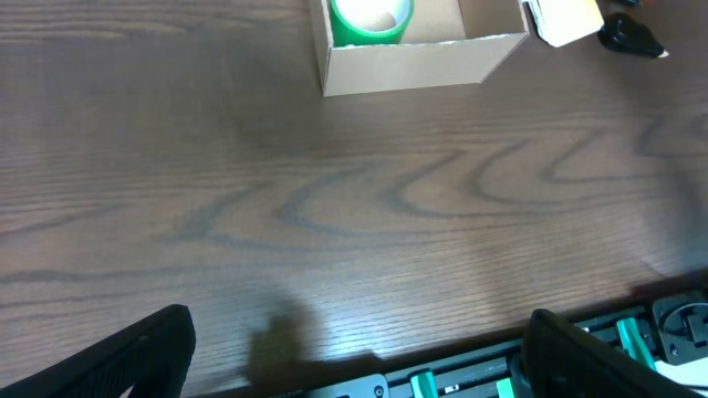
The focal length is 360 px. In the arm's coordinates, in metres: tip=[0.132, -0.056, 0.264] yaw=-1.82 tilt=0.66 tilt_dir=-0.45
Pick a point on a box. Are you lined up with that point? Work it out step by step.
Box: pixel (382, 66)
Where the gripper would land, going straight down: (313, 282)
Error right in the picture ≈ 0.057 m
Error up in the picture ≈ 0.206 m
Picture right, in the arm's axes = (cos(yaw), sin(yaw)) = (cos(-1.82), sin(-1.82)) = (-0.247, -0.969)
Picture up, in the arm's axes = (-sin(yaw), cos(yaw)) = (0.969, -0.247)
Move = error right · picture right + error up · picture up = 0.057 · (-0.247, -0.969) + 0.206 · (0.969, -0.247) = (0.186, -0.106) m
Target = tip + move = (0.132, -0.056) + (0.186, -0.106) = (0.318, -0.162) m
Distance to move = √(0.186² + (-0.106)²) = 0.214 m
Lined up (within 0.02 m)? 0.214 ≥ 0.02, so no
